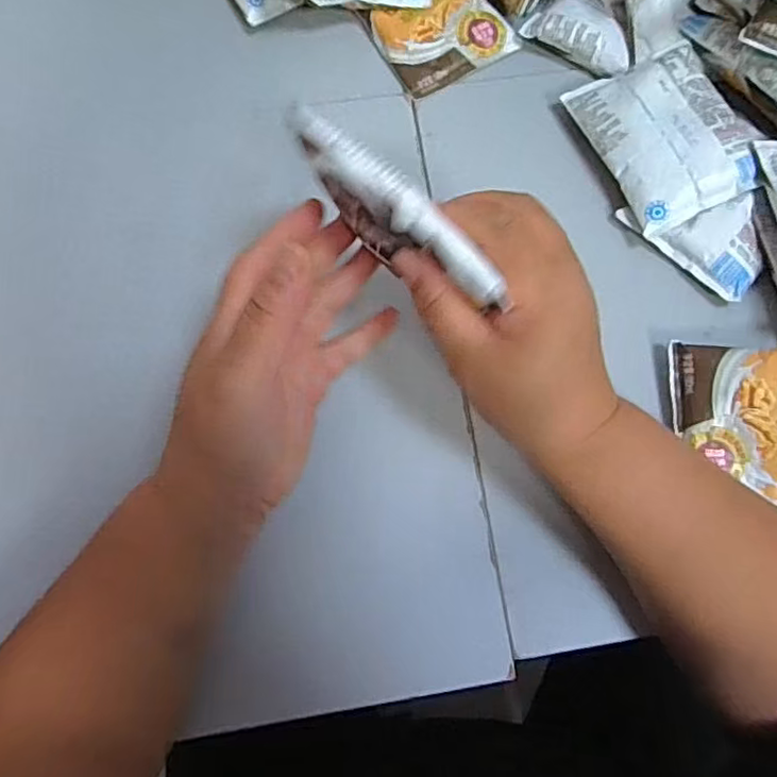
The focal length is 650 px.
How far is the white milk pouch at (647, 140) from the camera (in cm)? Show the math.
Opposite edges: (628, 72), (716, 207)
Real span ≈ 11.0 cm
Span in the image = √((716 − 628)² + (207 − 72)²) = 161 px
Distance from the camera = focal length × real span / span in the image = 650 × 11.0 / 161 = 44.4 cm
